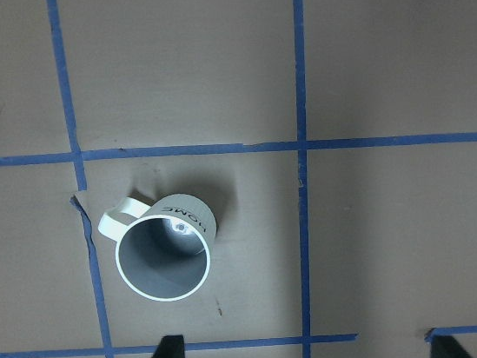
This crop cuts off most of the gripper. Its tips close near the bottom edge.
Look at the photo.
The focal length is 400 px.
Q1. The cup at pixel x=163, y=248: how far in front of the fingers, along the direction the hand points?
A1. approximately 28.7 centimetres

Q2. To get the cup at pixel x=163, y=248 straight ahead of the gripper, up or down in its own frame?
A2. down

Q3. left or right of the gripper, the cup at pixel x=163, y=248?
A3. left

